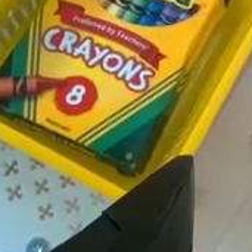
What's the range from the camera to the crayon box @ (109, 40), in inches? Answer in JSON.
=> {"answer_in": 9}
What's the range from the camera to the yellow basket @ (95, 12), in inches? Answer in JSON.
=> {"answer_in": 9}
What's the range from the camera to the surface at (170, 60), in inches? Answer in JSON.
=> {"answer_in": 8}
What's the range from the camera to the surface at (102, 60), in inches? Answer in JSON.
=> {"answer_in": 8}
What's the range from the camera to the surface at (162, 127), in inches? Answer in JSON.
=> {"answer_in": 8}
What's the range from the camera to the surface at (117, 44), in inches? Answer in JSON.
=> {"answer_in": 9}
